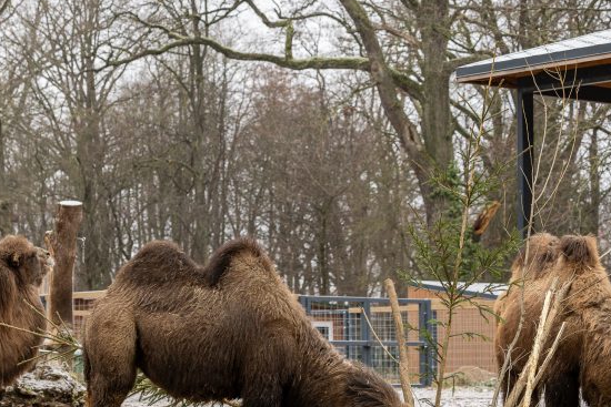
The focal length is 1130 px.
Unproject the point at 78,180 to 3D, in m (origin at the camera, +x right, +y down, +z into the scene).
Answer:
(-6.83, -0.70, 33.72)

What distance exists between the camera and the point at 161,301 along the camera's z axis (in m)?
7.01

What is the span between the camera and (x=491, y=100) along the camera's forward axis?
7.41 metres

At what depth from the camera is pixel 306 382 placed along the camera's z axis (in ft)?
22.4

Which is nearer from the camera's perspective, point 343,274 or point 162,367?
point 162,367

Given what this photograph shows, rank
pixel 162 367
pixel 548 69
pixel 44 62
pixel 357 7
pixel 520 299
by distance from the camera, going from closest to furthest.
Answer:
1. pixel 162 367
2. pixel 520 299
3. pixel 548 69
4. pixel 357 7
5. pixel 44 62

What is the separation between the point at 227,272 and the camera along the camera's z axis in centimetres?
713

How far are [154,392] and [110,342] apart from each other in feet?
7.66

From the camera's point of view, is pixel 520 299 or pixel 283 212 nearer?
pixel 520 299

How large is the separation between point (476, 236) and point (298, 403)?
1873 centimetres

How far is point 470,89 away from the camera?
85.3ft

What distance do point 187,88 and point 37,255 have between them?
2509 cm

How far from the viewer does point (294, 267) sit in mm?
34487

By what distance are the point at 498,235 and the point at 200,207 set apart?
11165 mm

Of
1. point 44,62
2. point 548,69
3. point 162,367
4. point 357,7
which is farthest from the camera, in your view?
point 44,62

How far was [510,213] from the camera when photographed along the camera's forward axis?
72.3ft

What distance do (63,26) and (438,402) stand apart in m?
25.8

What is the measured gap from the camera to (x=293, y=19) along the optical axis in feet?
84.3

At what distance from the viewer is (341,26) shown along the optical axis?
91.0ft

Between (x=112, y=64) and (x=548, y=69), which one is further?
(x=112, y=64)

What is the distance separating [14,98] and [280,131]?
27.7ft

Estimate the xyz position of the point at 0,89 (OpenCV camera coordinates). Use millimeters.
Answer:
(-8329, -3127, 30689)

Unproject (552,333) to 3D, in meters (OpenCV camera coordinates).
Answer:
(1.96, 1.03, 8.96)
